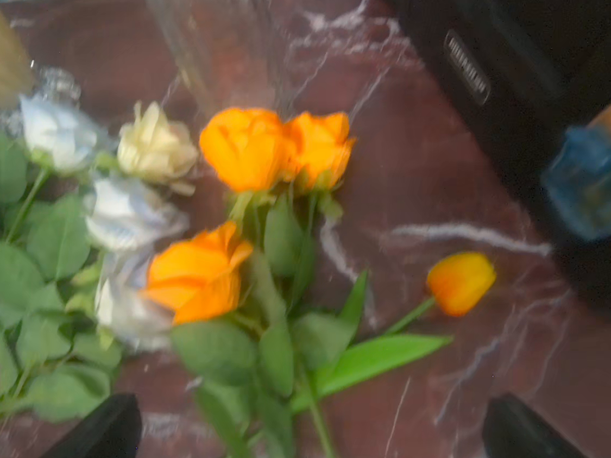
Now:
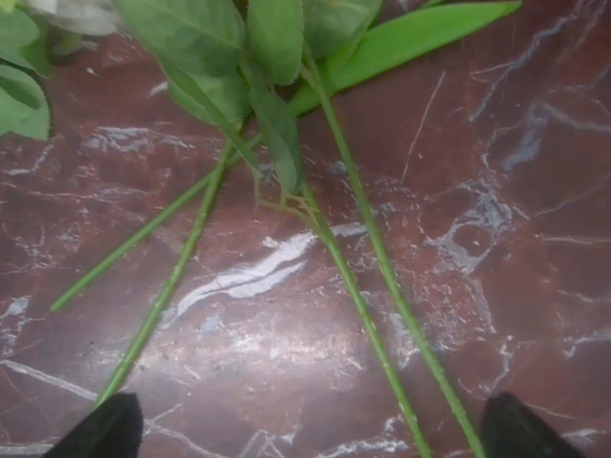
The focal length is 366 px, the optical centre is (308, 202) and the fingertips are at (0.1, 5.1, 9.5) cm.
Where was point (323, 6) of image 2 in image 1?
[310, 340]
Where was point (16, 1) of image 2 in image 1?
[111, 338]
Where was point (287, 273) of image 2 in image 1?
out of view
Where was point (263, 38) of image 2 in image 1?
[268, 365]
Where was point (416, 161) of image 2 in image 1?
out of view
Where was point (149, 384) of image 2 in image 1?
out of view
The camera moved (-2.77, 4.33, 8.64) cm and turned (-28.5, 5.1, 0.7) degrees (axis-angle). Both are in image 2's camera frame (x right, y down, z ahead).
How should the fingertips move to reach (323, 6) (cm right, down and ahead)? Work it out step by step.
Match in image 1: (310, 340)
Lens distortion: small, but non-square pixels can throw off triangulation
Estimated depth ≈ 17.5 cm
Right of the camera ≈ 0.7 cm
Down from the camera ≈ -8.7 cm
From the fingertips = (right, down, depth) - fingertips = (0.7, -8.7, 17.5) - (0.1, 5.1, 9.5) = (0.6, -13.8, 8.0) cm
Between the fingers? no
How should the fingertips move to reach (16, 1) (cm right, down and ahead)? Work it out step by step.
Match in image 1: (111, 338)
Lens distortion: small, but non-square pixels can throw off triangulation
Estimated depth ≈ 15.5 cm
Right of the camera ≈ -12.4 cm
Down from the camera ≈ -7.9 cm
From the fingertips = (right, down, depth) - fingertips = (-12.4, -7.9, 15.5) - (0.1, 5.1, 9.5) = (-12.5, -13.0, 6.0) cm
Between the fingers? no
